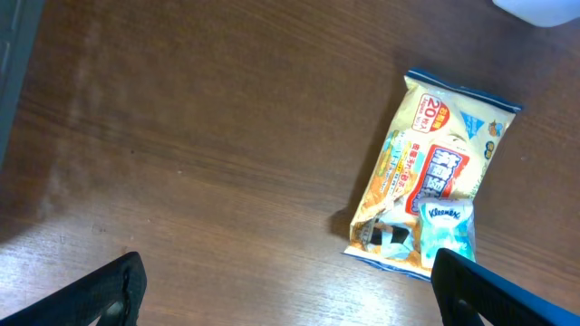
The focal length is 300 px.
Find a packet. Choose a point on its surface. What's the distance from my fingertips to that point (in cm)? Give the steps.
Where the fingertips would meet: at (288, 267), depth ≈ 9.5 cm
Packet: at (451, 121), depth ≈ 31.6 cm
Forward = object depth - fingertip depth = 31.6 - 9.5 = 22.1 cm
Right of the fingertips ≈ 17.5 cm
Down from the fingertips ≈ -7.9 cm
Total distance = √(forward² + right² + down²) = √(22.1² + 17.5² + (-7.9)²) = 29.3 cm
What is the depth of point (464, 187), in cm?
33.1
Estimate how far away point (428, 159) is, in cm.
32.7
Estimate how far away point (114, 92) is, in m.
0.29
